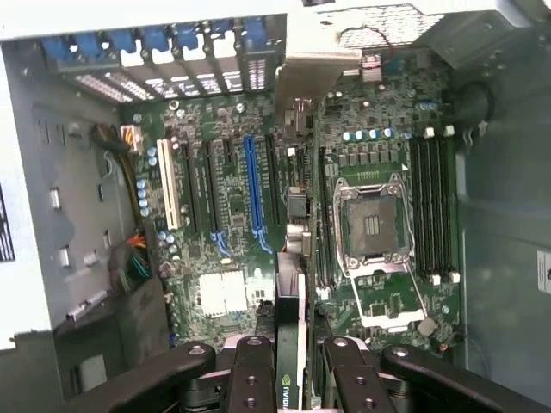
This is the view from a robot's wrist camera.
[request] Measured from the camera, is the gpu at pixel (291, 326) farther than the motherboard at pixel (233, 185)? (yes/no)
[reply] No.
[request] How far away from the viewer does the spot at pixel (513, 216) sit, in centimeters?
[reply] It's 27.0 centimeters away.
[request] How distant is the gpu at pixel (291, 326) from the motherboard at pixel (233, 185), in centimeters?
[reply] roughly 22.6 centimeters
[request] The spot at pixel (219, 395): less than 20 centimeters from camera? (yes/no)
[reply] Yes.
